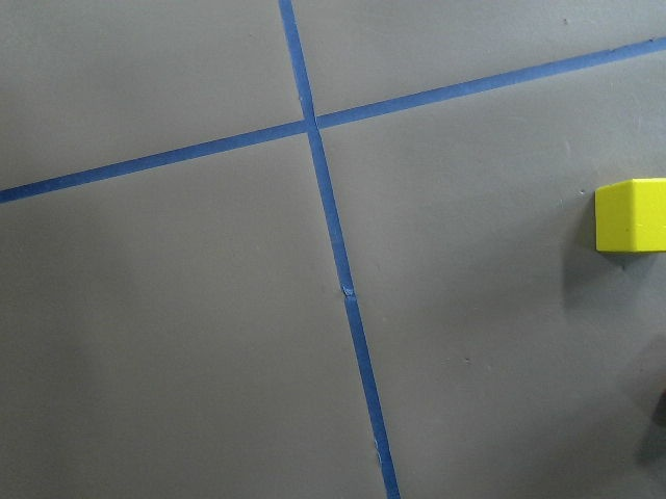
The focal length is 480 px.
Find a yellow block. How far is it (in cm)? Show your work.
Location: (631, 214)
Opposite edges: (630, 179), (630, 253)
Size in the image = 253 - 179 = 74 px
True size ~ 4.9 cm
Depth = focal length * true size / size in the image = 480 * 4.9 / 74 = 31.8 cm
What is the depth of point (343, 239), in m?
0.370
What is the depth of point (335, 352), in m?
0.370
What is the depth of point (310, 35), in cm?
37.1
